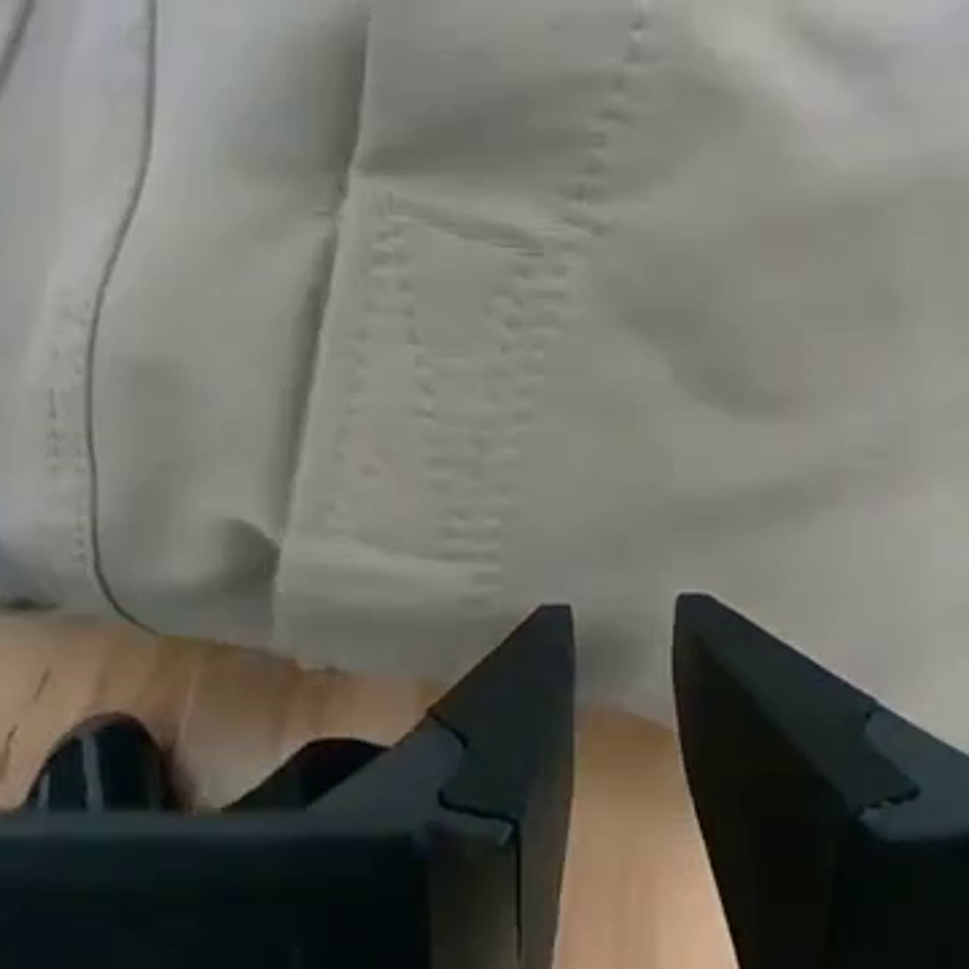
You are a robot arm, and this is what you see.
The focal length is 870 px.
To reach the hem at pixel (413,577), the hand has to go left.
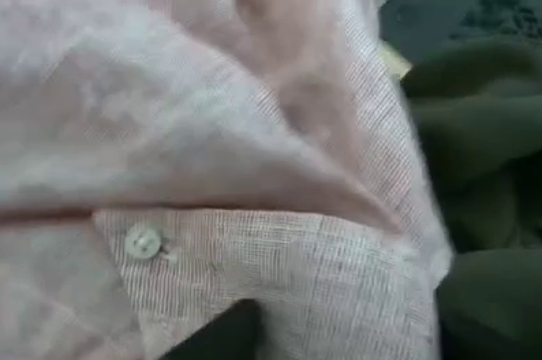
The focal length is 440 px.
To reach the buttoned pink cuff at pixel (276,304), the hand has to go left.
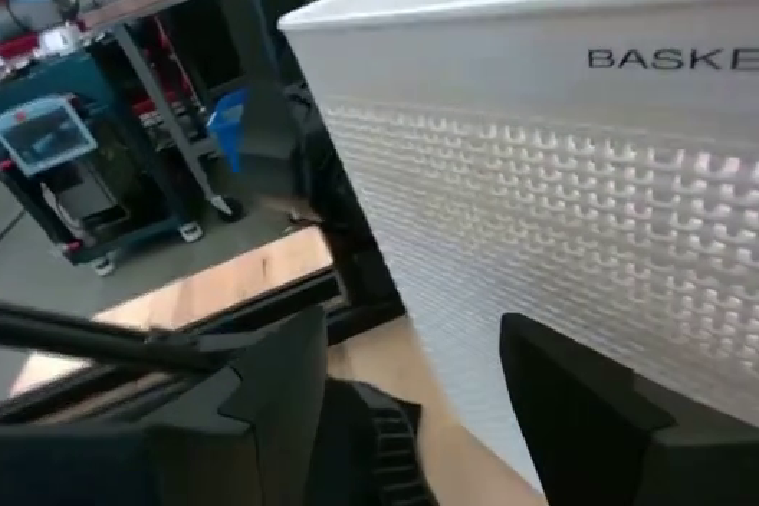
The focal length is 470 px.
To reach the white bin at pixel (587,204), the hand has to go right.
